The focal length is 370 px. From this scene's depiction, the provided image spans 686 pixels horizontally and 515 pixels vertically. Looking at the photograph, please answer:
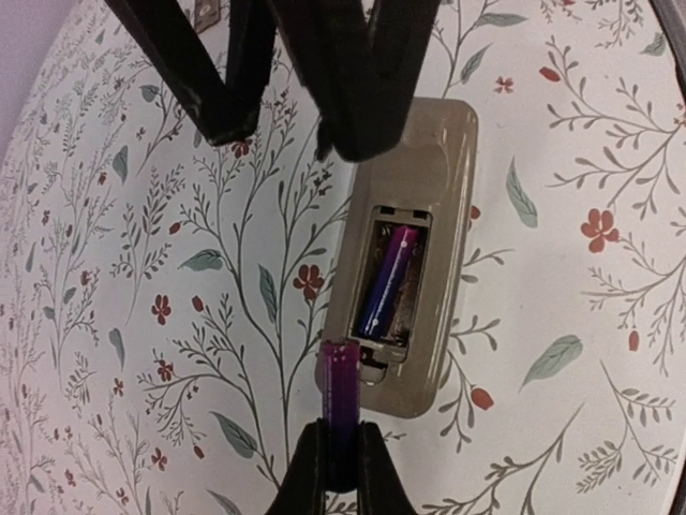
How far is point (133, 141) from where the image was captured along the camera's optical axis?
0.234m

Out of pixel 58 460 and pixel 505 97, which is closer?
pixel 505 97

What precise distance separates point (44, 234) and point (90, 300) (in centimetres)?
11.6

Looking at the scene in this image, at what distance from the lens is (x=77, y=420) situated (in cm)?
21.0

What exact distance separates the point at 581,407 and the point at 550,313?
42mm

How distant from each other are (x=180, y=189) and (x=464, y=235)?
0.164 m

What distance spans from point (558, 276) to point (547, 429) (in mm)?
63

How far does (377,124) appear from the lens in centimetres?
6.0

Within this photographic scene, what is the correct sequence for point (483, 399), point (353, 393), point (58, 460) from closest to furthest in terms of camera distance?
1. point (353, 393)
2. point (483, 399)
3. point (58, 460)

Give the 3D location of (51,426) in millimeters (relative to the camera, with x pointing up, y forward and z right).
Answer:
(-150, 222, -248)

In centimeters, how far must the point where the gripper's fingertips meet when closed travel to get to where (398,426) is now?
5.8

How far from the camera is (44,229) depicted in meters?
0.266

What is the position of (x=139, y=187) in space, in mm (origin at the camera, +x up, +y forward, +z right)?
(44, 220, -135)

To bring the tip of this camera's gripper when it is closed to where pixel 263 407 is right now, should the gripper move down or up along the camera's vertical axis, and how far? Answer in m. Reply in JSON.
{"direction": "down", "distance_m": 0.022}

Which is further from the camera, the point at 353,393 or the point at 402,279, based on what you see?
the point at 402,279

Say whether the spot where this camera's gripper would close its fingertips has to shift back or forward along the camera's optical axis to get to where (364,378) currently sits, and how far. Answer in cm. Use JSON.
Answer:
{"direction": "forward", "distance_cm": 3.6}

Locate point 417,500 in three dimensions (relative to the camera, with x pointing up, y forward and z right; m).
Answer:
(-0.107, 0.131, 0.034)

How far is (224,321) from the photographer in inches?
7.01

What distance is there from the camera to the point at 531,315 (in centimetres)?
13.2

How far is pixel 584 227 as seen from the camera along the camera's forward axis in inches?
5.12

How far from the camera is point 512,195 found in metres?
0.143

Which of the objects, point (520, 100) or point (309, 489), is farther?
point (520, 100)

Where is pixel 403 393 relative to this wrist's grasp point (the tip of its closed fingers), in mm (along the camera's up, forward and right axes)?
(1, 30, 22)

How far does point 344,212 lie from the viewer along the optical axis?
16.7cm

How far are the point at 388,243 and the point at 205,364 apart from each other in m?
0.116

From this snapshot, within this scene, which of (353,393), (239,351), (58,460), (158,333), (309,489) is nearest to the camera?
(309,489)
